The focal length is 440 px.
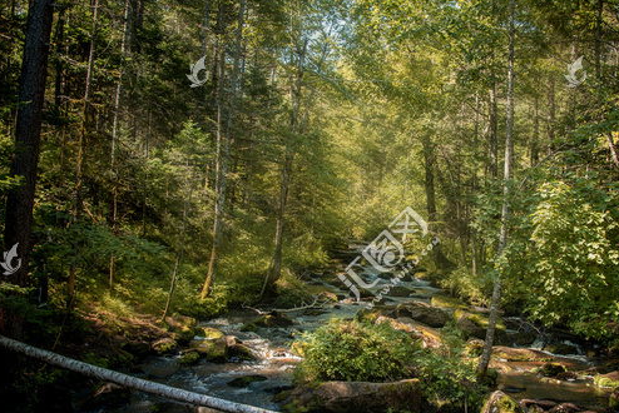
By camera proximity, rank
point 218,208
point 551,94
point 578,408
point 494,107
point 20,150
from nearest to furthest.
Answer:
point 20,150 < point 578,408 < point 494,107 < point 218,208 < point 551,94

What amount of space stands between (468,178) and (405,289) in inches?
335

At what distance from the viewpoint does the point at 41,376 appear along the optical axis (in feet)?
26.3

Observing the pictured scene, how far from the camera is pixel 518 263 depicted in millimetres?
10217

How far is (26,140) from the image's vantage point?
8.13 metres

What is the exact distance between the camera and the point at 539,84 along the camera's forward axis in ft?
83.8

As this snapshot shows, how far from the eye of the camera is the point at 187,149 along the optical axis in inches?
689

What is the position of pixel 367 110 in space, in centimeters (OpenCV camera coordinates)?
(448, -660, 3157)

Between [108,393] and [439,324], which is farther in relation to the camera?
[439,324]

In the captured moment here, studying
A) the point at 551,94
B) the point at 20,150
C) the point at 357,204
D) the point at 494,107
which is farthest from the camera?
the point at 357,204

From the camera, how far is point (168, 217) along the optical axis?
20.4 metres

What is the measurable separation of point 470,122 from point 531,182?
53.9 ft

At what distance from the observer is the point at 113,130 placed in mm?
15429

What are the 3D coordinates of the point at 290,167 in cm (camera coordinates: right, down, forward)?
(-66, -176, 2195)

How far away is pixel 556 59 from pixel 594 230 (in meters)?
14.1

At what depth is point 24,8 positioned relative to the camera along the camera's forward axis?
22501 mm

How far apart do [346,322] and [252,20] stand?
13.9 metres

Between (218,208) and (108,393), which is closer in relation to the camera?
(108,393)

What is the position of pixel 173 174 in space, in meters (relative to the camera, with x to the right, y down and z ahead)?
(-4.71, -1.01, 17.44)

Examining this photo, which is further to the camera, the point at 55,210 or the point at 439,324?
the point at 439,324

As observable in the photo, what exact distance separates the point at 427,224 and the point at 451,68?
1151cm

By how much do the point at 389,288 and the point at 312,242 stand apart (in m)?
7.26

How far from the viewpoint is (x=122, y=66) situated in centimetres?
1399
